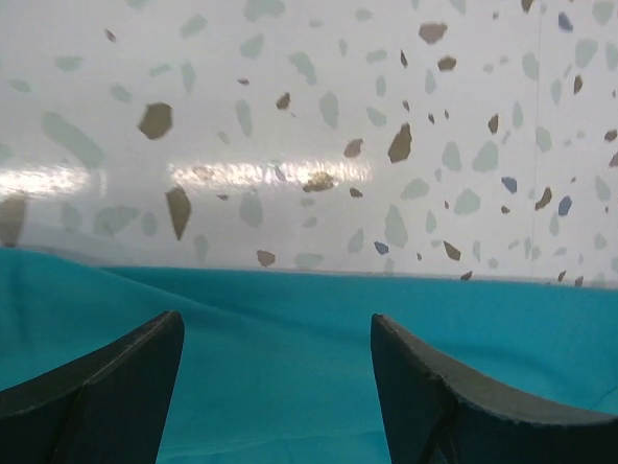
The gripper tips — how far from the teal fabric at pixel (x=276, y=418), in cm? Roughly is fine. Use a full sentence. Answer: The Euclidean distance from the gripper fingertips to the teal fabric at pixel (x=276, y=418) is 11 cm.
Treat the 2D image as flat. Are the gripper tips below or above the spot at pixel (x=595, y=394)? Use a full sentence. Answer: The gripper tips appear above the spot at pixel (x=595, y=394) in the 2D image.
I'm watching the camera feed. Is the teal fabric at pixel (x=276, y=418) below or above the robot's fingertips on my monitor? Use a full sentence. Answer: The teal fabric at pixel (x=276, y=418) appears below the robot's fingertips in the camera image.
